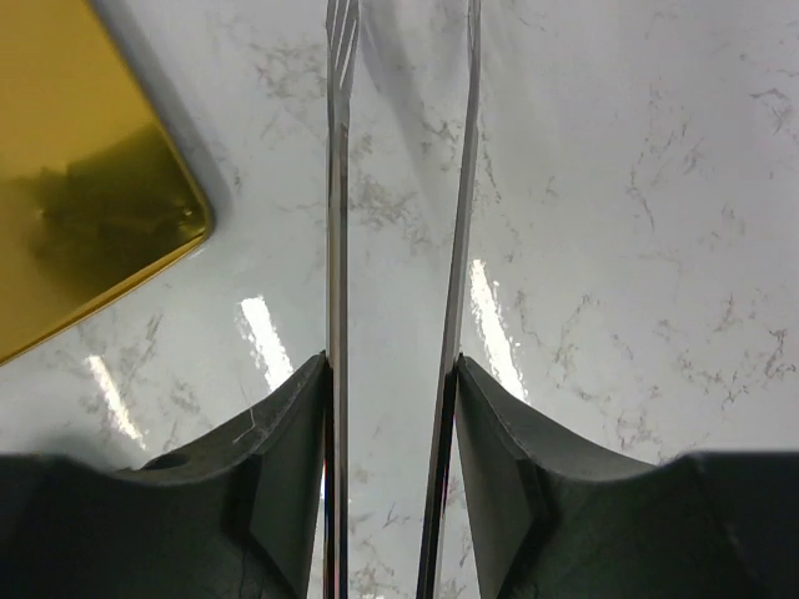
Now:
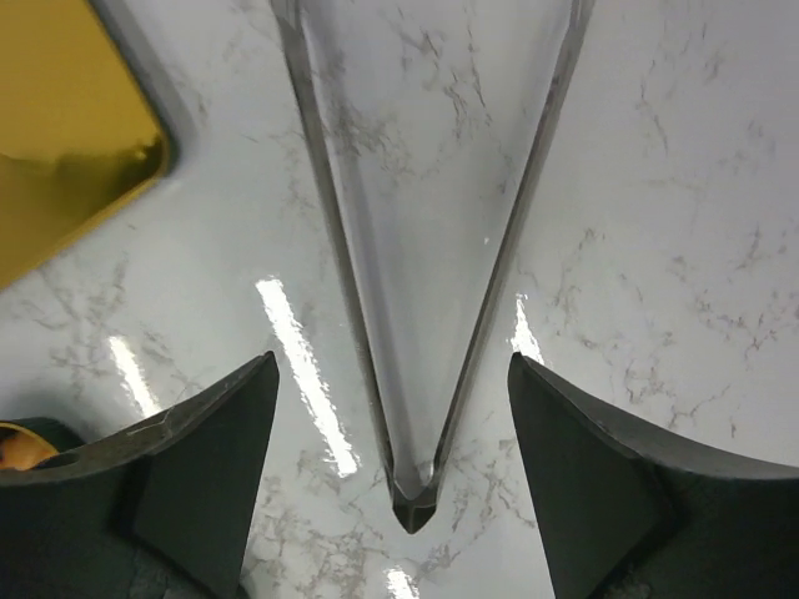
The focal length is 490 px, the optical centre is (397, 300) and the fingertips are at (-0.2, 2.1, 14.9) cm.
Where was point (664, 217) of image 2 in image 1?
[651, 286]
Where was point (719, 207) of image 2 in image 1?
[698, 278]
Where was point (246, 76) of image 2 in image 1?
[280, 153]
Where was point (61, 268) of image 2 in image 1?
[98, 322]
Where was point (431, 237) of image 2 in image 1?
[445, 300]
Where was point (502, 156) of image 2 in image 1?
[510, 230]
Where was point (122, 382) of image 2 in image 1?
[150, 428]
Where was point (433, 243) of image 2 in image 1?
[447, 306]
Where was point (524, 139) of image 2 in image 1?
[530, 215]
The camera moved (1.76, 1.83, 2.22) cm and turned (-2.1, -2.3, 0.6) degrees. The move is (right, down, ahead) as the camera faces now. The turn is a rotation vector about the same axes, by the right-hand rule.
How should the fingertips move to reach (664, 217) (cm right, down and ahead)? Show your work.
Match in image 1: (651, 286)
Lens distortion: small
Without the rotation = (651, 286) rotated by (2.1, 2.3, -0.6) degrees = (677, 265)
Shift in y = 265 - 217 = 48 px
Pixels from centre = 265 - 300 = -35 px
Depth = (focal length × move down - pixels from centre × move ahead) / shift = (490 × 1.83 - (-35) × 2.22) / 48 = (896.7 - (-77.7)) / 48 = 974.4 / 48 = 20.3 cm
Right of the camera ≈ 11.2 cm
Down from the camera ≈ -3.5 cm
From the fingertips = (right, down, depth) - fingertips = (11.2, -3.5, 20.3) - (-0.2, 2.1, 14.9) = (11.4, -5.6, 5.4) cm
Between the fingers? no
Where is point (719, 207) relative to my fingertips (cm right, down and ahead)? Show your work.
Match in image 1: (698, 278)
Lens distortion: small
Without the rotation = (698, 278) rotated by (2.1, 2.3, -0.6) degrees = (726, 256)
Shift in y = 256 - 207 = 49 px
Pixels from centre = 256 - 300 = -44 px
Depth = (focal length × move down - pixels from centre × move ahead) / shift = (490 × 1.83 - (-44) × 2.22) / 49 = (896.7 - (-97.68)) / 49 = 994.38 / 49 = 20.3 cm
Right of the camera ≈ 13.5 cm
Down from the camera ≈ -3.9 cm
From the fingertips = (right, down, depth) - fingertips = (13.5, -3.9, 20.3) - (-0.2, 2.1, 14.9) = (13.7, -6.0, 5.4) cm
Between the fingers? no
